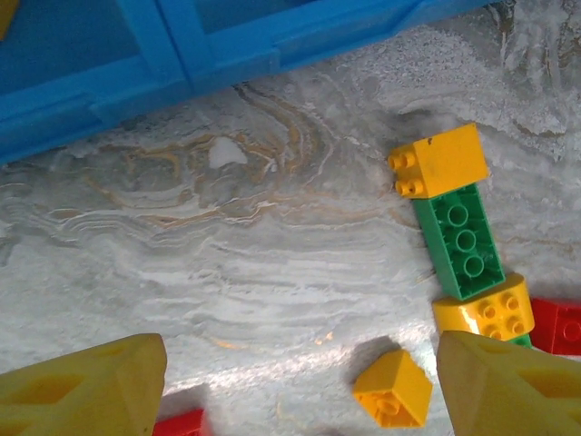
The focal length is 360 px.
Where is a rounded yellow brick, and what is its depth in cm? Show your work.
Pixel: (482, 312)
Edges: (438, 331), (530, 301)
Span in pixels = sqrt((530 - 438)**2 + (331 - 301)**2) = 97 px
Real span ~ 5.9 cm
Distance = focal length * real span / span in pixels = 360 * 5.9 / 97 = 21.9 cm
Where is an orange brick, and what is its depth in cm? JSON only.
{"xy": [392, 388], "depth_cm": 19.7}
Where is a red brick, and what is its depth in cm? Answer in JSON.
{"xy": [556, 327], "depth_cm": 22.3}
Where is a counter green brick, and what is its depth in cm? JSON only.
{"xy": [459, 238], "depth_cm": 21.6}
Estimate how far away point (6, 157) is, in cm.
17.1
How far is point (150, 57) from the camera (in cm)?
13.7
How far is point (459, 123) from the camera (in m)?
0.23
